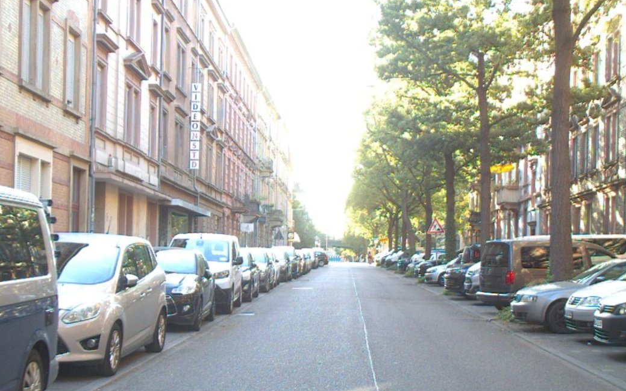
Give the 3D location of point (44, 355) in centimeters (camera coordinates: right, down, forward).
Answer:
(-235, 133, 835)

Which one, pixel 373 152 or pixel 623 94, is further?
pixel 373 152

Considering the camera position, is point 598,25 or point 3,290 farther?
point 598,25

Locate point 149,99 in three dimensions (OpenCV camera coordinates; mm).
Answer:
(-6654, -3726, 39343)

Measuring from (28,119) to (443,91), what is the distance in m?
25.4

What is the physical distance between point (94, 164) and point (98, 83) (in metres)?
2.62

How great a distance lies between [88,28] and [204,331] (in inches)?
579

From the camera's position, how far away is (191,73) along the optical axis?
162 feet

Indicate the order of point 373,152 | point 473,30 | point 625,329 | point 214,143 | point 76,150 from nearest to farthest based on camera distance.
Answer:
point 625,329 < point 76,150 < point 473,30 < point 214,143 < point 373,152

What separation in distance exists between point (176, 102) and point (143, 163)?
8418 millimetres

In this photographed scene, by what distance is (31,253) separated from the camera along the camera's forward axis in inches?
313

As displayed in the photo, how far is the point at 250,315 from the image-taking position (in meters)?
22.3

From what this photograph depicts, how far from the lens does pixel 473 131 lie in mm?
41195

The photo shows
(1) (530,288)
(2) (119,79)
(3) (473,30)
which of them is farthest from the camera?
(2) (119,79)

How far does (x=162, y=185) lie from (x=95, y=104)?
11.9 meters

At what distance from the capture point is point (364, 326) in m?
19.4

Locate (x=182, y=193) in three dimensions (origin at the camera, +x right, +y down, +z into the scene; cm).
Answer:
(-636, -12, 4715)

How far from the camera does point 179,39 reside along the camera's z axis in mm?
45821

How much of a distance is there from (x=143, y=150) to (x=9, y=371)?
30.9 m

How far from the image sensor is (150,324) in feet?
43.7

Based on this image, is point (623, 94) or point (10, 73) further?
point (623, 94)

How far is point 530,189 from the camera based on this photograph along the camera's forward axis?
208ft

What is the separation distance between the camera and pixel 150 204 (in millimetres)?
40811
